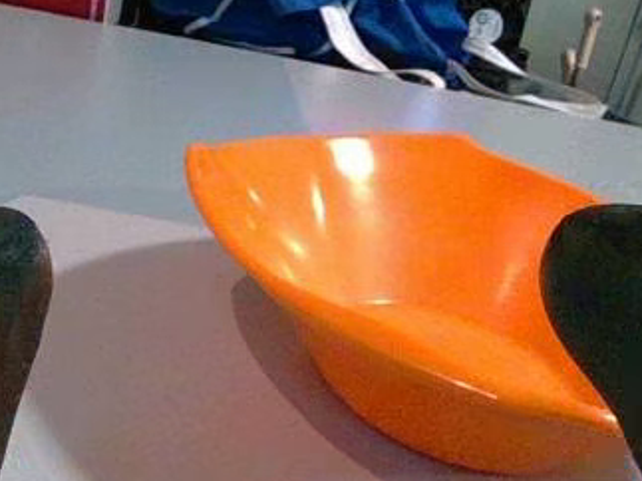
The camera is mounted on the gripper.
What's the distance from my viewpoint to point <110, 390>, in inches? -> The camera sees point <110, 390> at a depth of 9 inches.
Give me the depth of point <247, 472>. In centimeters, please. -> From where the picture was taken, point <247, 472> is about 22 centimeters away.
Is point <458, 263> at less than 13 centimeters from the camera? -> no
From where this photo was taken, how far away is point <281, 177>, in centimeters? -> From where the picture was taken, point <281, 177> is about 29 centimeters away.
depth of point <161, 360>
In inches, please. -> From the viewpoint of this photo, point <161, 360> is 10 inches away.
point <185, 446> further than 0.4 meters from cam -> no
